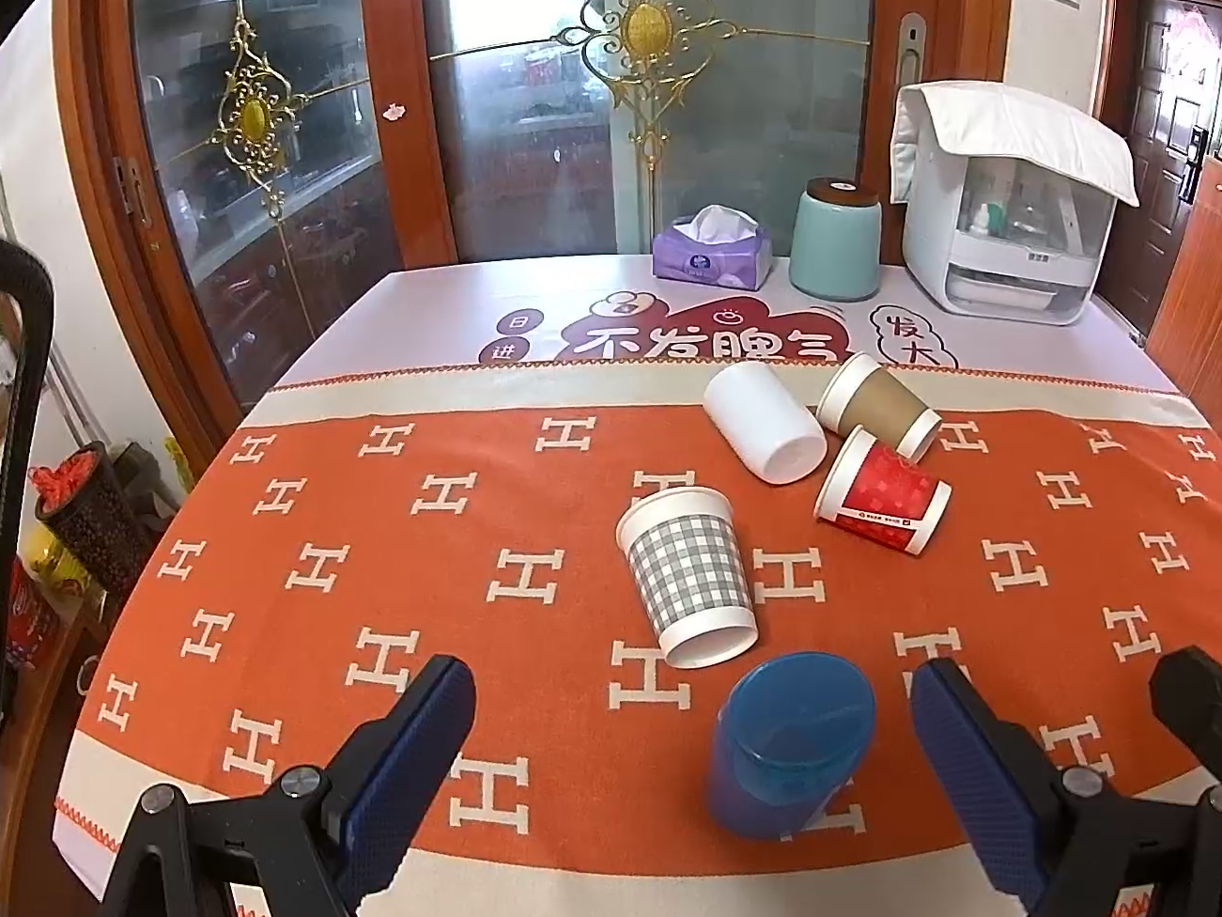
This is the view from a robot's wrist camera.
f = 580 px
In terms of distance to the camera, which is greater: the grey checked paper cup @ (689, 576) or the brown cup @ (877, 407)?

brown cup

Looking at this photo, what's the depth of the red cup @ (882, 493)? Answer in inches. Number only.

16.7

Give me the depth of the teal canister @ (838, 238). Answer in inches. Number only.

29.4

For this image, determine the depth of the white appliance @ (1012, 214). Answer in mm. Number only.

689

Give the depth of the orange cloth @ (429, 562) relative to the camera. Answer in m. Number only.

0.443

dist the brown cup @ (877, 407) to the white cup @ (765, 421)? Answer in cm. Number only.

10.7

